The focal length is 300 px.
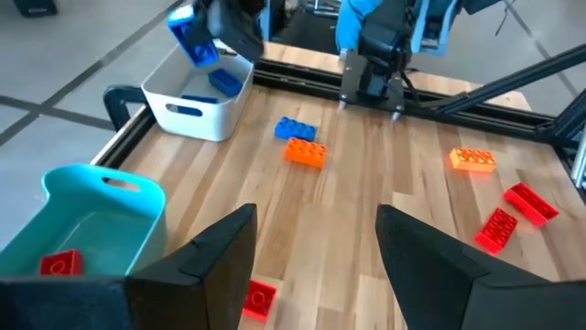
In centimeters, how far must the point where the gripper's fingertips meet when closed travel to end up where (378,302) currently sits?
28.0

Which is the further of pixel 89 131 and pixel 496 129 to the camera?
pixel 89 131

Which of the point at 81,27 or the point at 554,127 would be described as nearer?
the point at 554,127

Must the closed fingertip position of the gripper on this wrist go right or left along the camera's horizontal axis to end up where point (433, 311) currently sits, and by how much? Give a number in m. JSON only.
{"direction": "right", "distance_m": 0.023}

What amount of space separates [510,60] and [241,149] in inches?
109.10

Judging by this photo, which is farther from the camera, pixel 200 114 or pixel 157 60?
pixel 157 60

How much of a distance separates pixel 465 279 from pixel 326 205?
1.194ft

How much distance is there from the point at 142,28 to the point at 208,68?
2.391 metres

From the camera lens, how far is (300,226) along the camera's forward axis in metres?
0.396

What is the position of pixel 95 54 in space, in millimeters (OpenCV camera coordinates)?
(-1454, -825, 2138)

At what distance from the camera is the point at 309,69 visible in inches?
24.75

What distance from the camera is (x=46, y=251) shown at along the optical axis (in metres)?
0.329

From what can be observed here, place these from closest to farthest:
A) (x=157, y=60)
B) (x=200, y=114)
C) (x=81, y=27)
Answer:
1. (x=200, y=114)
2. (x=157, y=60)
3. (x=81, y=27)

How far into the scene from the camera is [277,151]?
485 millimetres

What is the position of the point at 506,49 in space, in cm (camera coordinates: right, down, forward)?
(180.1, -101.0, 249.5)

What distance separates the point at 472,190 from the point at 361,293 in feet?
0.863

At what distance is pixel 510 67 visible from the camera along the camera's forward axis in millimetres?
2304

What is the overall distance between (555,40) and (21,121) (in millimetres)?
4296

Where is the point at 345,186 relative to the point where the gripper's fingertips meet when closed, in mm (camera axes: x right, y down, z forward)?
(66, 9, 339)

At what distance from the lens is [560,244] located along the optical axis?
41.5 cm

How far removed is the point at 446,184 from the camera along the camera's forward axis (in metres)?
0.471

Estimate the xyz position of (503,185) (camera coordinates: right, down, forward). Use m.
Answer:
(0.341, 0.029, 0.482)

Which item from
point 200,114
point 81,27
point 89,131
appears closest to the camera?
point 200,114

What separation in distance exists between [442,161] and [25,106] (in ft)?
7.203

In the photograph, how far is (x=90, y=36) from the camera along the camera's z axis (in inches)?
90.85

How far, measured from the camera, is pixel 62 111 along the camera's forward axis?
1.703 meters

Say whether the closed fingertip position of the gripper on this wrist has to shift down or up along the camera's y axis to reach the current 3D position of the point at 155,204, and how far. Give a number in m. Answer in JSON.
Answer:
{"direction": "down", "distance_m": 0.024}
